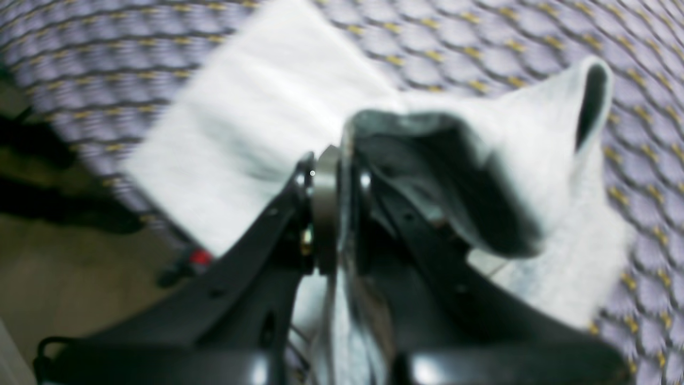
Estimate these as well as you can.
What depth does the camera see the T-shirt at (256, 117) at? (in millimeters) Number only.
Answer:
213
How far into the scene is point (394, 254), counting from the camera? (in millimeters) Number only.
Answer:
78
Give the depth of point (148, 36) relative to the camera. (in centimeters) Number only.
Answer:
22.9
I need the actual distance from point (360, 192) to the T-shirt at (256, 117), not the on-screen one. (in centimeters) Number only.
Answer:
14.7
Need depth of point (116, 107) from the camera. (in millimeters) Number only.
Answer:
224
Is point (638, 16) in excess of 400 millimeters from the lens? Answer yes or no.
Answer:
no
